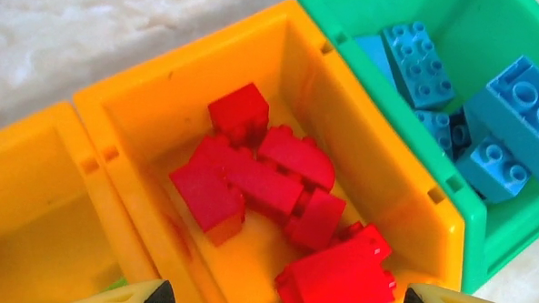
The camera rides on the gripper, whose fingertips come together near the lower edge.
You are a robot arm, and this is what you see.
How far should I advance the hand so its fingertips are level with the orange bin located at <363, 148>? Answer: 3.9 inches.
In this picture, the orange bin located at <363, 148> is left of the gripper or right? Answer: Right.
